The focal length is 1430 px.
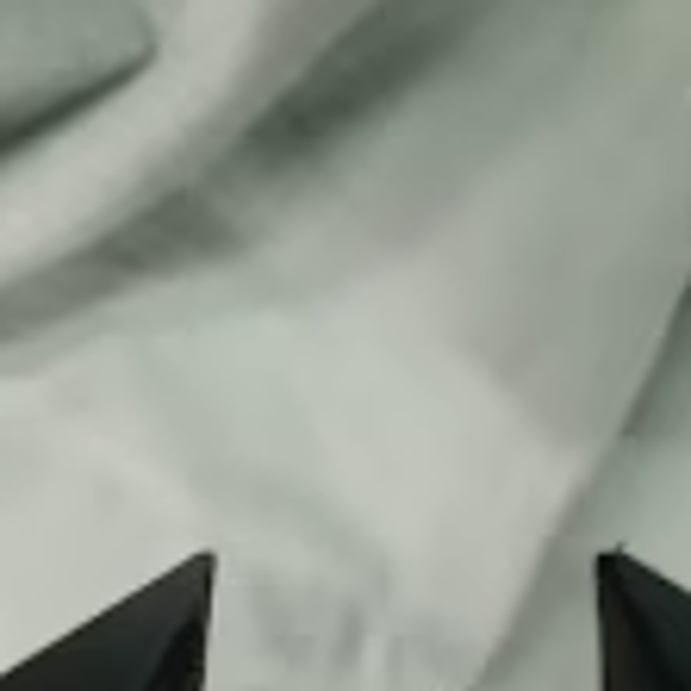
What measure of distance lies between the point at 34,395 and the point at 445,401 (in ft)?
0.26

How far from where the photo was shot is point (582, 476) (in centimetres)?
19.3

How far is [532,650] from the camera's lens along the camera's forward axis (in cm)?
21.2

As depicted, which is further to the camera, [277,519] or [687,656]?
[277,519]

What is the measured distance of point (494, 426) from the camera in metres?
0.20

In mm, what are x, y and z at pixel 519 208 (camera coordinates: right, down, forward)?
(22, -17, 180)

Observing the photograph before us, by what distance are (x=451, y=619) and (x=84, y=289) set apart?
7.7 cm

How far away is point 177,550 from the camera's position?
24.0cm

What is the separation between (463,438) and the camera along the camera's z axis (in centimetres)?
20.1

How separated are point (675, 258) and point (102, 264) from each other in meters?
0.09

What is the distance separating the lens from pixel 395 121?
0.19m

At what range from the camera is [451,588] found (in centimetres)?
21.3

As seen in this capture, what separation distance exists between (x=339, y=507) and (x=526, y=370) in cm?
4.4

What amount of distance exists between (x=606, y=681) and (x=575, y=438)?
0.108ft

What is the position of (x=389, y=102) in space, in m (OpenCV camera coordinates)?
(0.006, -0.032, 0.185)

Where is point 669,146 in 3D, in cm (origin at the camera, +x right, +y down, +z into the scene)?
(3.8, -2.3, 16.6)

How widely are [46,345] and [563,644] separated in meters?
0.10

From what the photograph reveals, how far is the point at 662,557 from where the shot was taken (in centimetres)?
19.3

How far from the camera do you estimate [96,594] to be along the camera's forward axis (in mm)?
256
